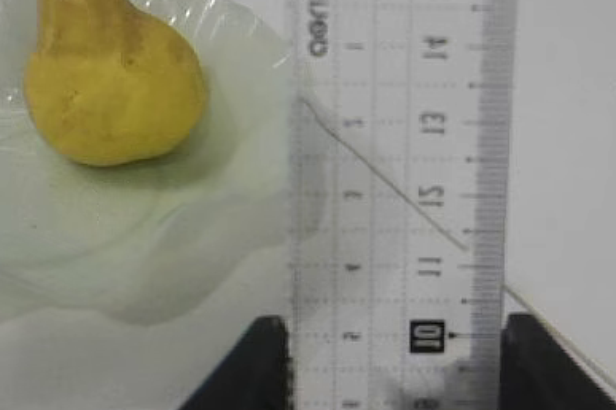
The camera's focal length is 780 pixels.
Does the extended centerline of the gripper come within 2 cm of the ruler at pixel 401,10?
nope
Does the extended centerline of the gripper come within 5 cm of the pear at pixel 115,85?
nope
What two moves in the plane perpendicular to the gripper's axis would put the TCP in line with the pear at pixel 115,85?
left by 10.8 cm, then down by 2.6 cm
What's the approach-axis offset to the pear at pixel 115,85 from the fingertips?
21.0 cm
